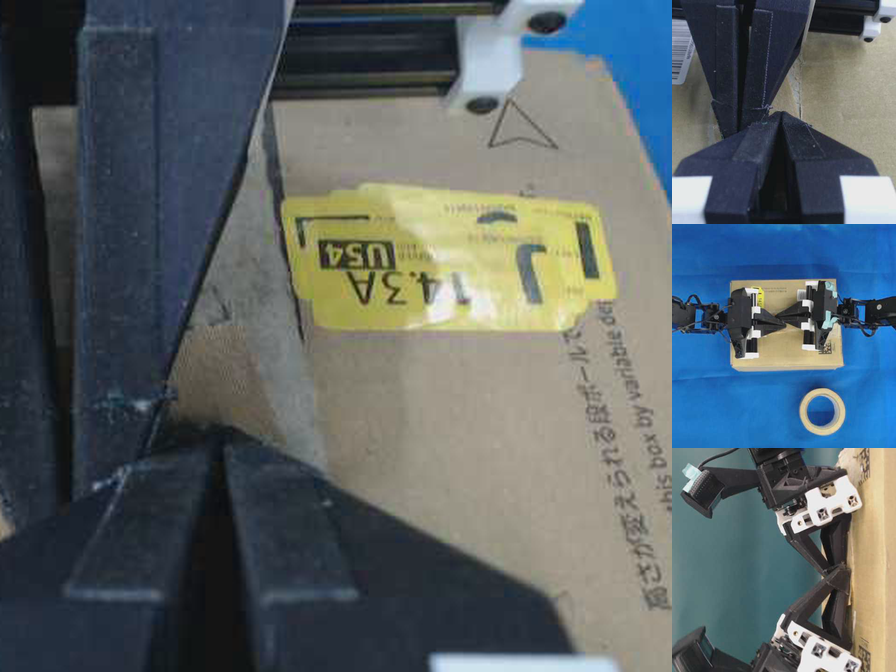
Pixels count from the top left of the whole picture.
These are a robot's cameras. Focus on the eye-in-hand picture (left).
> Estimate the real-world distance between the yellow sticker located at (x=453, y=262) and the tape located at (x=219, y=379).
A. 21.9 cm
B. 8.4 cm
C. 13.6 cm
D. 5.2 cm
D. 5.2 cm
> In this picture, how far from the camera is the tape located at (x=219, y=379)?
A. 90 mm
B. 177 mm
B. 177 mm
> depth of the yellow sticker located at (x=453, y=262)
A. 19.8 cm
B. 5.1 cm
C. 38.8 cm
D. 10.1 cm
A. 19.8 cm
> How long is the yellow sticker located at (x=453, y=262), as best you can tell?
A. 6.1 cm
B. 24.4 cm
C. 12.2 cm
A. 6.1 cm
